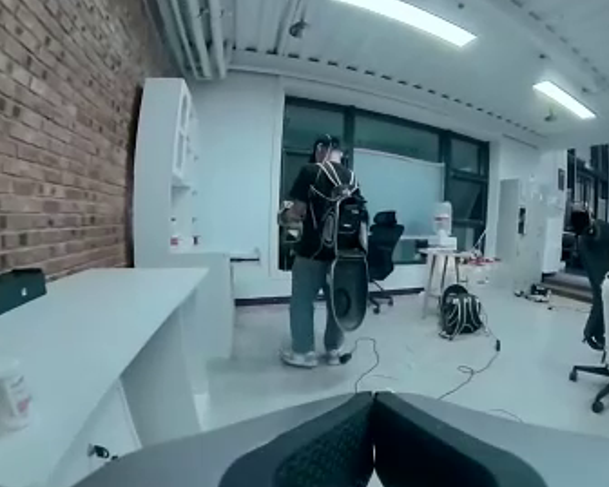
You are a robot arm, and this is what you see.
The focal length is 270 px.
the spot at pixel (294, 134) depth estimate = 360 centimetres
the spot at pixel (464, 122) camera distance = 373 centimetres
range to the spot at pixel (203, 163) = 310 centimetres
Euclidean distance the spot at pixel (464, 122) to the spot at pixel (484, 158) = 93 centimetres
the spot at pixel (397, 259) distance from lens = 388 centimetres
